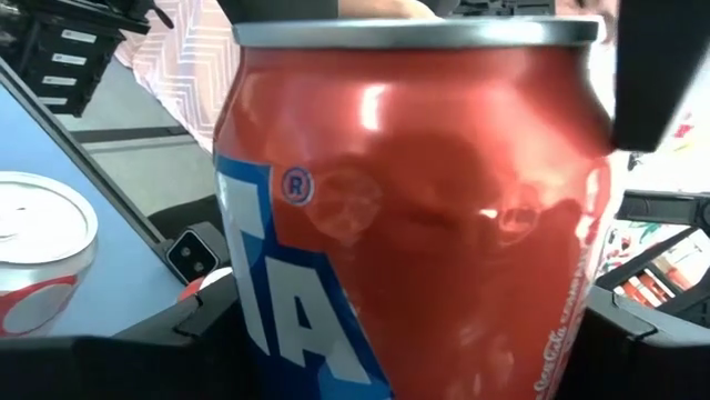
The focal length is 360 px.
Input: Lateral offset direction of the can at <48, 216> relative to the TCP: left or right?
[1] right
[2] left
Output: 2
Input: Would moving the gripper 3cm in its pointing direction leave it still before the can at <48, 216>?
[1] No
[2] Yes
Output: 2
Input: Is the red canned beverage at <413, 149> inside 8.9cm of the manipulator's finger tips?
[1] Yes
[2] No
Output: 1
